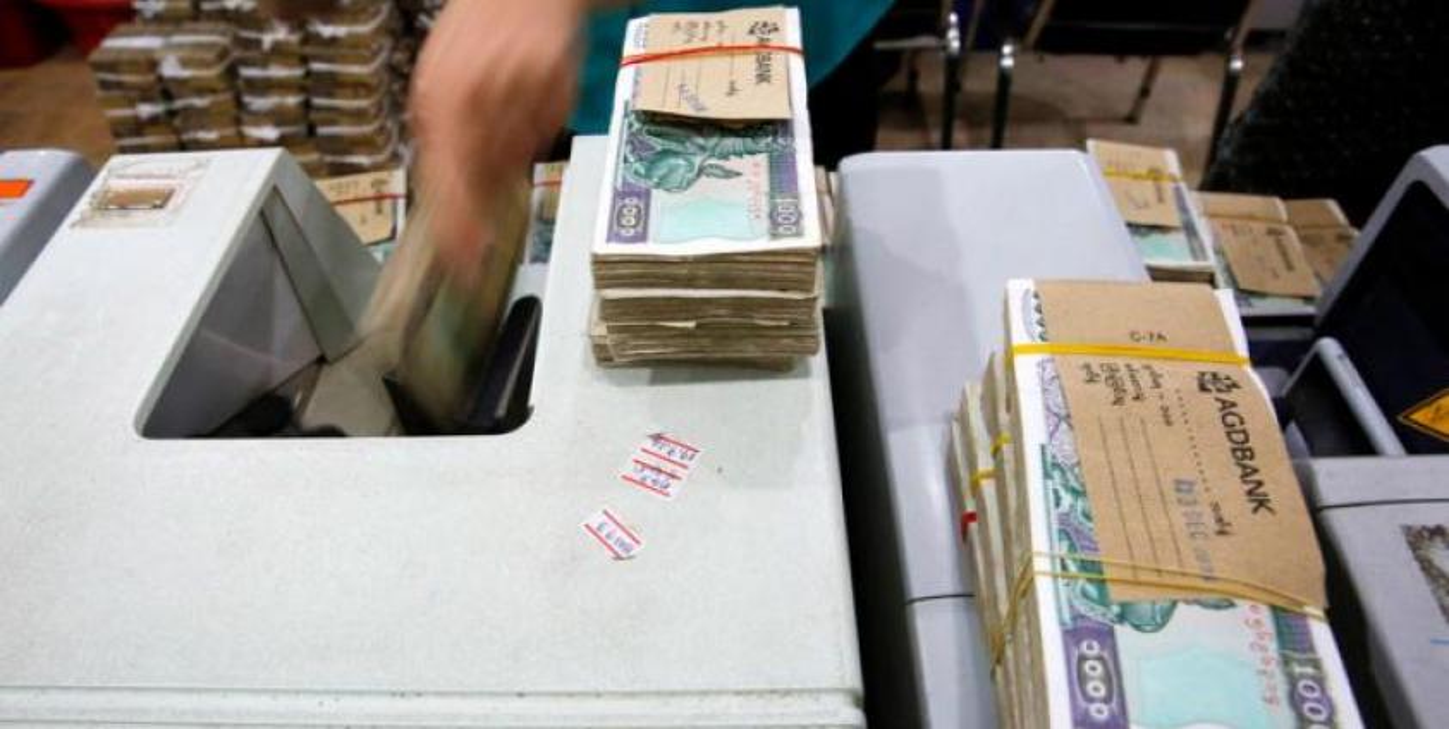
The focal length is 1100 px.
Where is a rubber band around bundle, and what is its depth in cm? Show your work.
Location: (1149, 583)
Edges: (1011, 590), (1317, 607)
Size in the image = sqrt((1317 - 1011)^2 + (607 - 590)^2) = 306 px
Physical size ≈ 7.8 cm
Distance = focal length * physical size / size in the image = 1100 * 7.8 / 306 = 28.0 cm
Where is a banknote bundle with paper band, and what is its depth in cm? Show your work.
Location: (1157, 210)
Edges: (1112, 141), (1204, 282)
Size in the image = sqrt((1204 - 1112)^2 + (282 - 141)^2) = 168 px
Physical size ≈ 9.8 cm
Distance = focal length * physical size / size in the image = 1100 * 9.8 / 168 = 64.2 cm
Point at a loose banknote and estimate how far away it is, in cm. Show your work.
Location: (707, 176)
Edges: (605, 174), (813, 177)
Size in the image = sqrt((813 - 605)^2 + (177 - 174)^2) = 208 px
Physical size ≈ 6.6 cm
Distance = focal length * physical size / size in the image = 1100 * 6.6 / 208 = 34.9 cm
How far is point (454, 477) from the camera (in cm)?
33.6
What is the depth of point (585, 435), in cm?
34.7
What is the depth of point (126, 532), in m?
0.33
